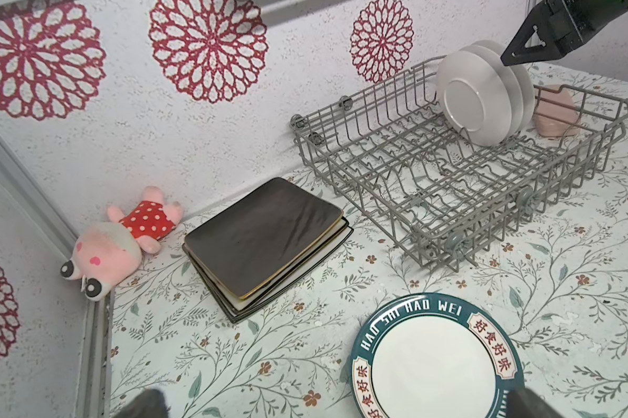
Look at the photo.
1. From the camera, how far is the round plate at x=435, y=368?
396 millimeters.
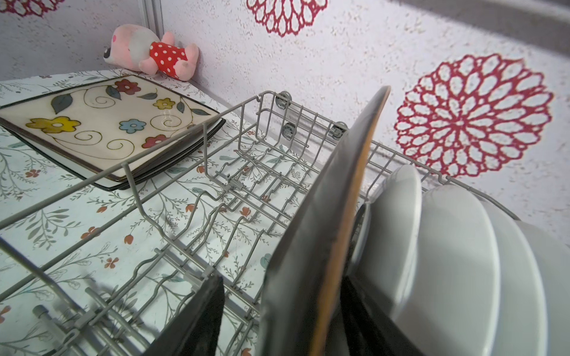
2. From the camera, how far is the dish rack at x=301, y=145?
425 millimeters.
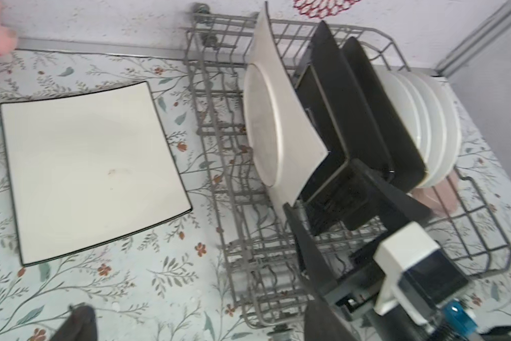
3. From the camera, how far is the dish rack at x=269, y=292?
462 millimeters.
